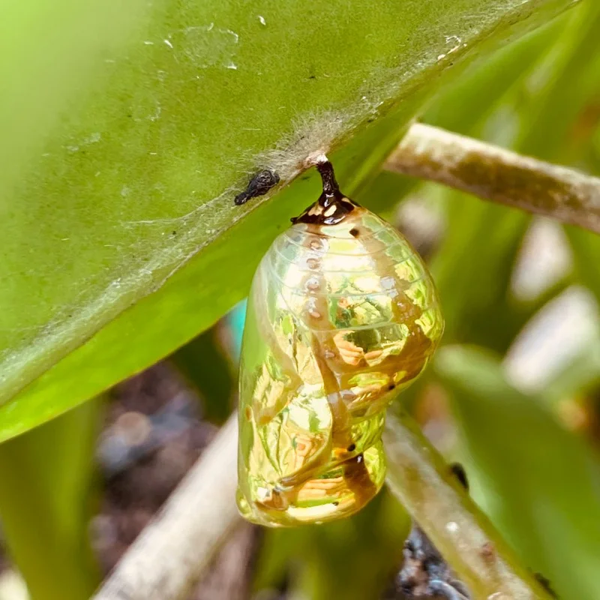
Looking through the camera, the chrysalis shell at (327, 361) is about 5.5 centimeters away.
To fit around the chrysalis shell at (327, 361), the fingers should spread 1.0 centimeters.
